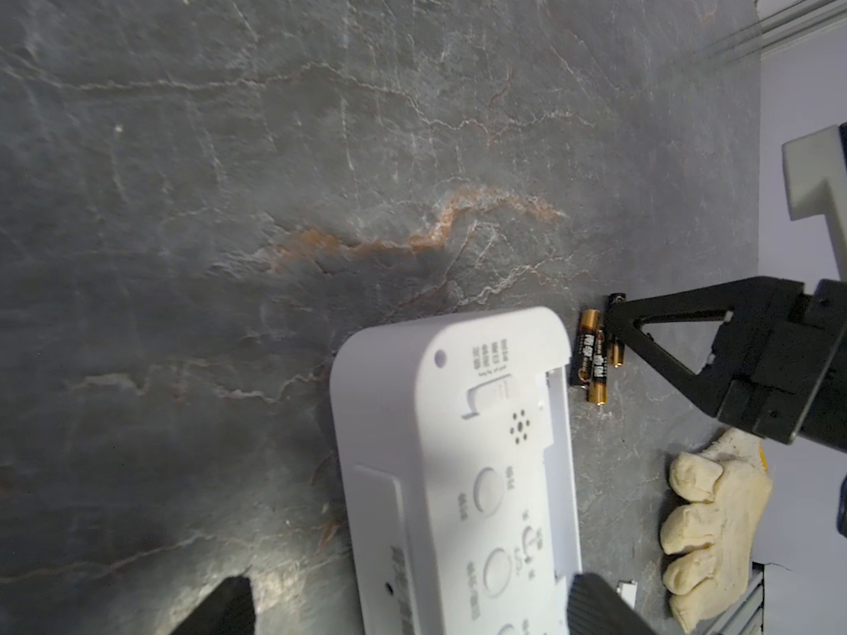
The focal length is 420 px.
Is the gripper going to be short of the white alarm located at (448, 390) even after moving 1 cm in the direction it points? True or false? True
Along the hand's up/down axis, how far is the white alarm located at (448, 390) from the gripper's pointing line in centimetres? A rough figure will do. Up by 3 cm
